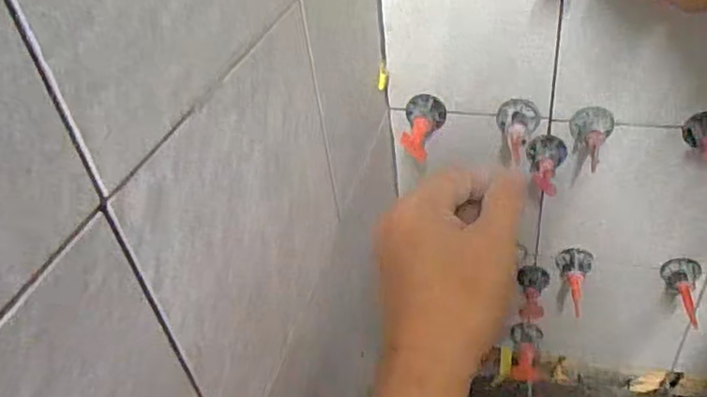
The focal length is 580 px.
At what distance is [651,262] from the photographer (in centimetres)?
50.2

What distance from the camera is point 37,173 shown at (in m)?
0.144

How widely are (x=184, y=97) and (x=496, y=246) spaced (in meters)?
0.173

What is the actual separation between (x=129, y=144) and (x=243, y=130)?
0.068 meters

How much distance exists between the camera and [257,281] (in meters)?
0.266

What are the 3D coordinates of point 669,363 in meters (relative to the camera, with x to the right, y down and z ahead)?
(0.332, 0.173, 0.585)

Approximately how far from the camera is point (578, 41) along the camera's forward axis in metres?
0.387

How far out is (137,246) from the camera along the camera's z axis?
0.184 meters

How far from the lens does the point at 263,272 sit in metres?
0.271

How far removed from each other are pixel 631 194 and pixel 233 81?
370mm

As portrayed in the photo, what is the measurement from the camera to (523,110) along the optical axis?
43.2 centimetres

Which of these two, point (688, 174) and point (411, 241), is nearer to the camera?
point (411, 241)

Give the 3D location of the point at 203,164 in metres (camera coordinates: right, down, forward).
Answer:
(-0.052, -0.013, 0.212)

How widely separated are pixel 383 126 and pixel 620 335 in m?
0.342

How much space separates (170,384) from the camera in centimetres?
20.9

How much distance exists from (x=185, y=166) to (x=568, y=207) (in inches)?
14.90

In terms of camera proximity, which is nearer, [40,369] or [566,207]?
[40,369]

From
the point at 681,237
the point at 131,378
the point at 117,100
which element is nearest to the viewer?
the point at 117,100

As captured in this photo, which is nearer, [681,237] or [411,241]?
[411,241]

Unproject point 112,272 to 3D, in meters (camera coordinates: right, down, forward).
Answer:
(-0.067, 0.020, 0.174)

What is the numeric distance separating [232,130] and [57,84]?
8.7 centimetres

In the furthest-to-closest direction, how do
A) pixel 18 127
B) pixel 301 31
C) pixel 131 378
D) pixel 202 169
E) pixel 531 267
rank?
pixel 531 267 > pixel 301 31 > pixel 202 169 > pixel 131 378 > pixel 18 127

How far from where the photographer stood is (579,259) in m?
0.509
